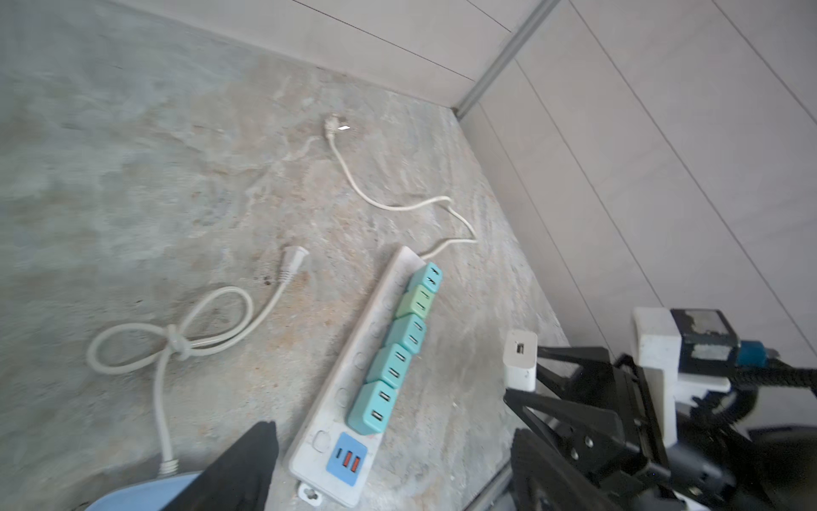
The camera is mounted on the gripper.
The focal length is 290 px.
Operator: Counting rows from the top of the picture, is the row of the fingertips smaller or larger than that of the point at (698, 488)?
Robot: smaller
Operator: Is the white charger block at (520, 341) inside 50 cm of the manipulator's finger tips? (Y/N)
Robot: Y
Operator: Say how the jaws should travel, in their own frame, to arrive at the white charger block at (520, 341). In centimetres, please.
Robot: right 11.6 cm, then down 9.1 cm, then forward 14.7 cm
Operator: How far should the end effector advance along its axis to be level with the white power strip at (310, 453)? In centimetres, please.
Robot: approx. 10.1 cm
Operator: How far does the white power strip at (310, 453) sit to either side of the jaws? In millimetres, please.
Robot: left 79 mm
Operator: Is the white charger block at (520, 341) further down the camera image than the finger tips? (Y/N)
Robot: N
